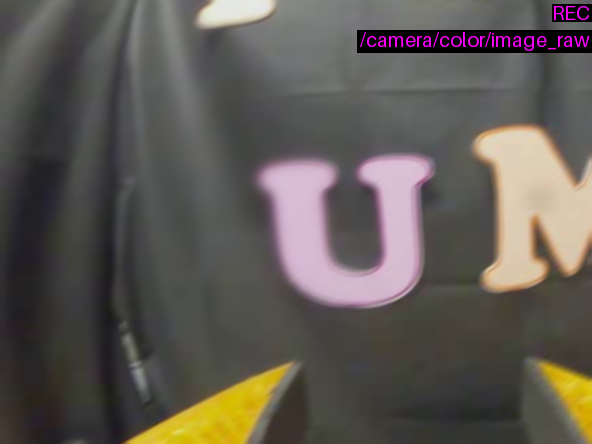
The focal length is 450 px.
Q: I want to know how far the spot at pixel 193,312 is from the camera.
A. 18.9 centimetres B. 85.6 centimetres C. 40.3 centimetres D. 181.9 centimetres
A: B
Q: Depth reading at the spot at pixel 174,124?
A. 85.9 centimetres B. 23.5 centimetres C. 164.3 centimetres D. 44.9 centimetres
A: A
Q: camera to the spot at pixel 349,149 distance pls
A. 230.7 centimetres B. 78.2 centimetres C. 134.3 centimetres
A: B
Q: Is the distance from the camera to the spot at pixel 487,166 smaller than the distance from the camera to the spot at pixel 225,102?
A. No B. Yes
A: B
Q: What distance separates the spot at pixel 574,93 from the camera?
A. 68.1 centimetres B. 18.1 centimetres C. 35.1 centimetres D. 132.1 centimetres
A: A
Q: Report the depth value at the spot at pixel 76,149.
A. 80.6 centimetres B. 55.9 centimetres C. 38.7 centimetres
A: A
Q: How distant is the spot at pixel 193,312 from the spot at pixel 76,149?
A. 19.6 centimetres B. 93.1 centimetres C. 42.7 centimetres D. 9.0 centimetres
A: C
